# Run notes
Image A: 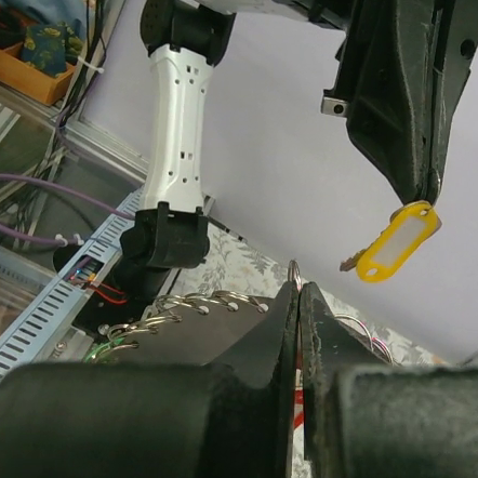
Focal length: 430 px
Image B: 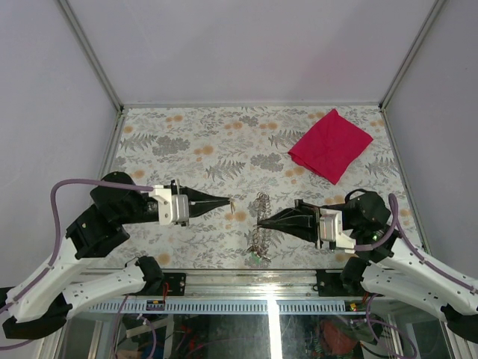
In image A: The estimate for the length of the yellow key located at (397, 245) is 0.046 m.
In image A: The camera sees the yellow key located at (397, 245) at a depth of 0.193 m.
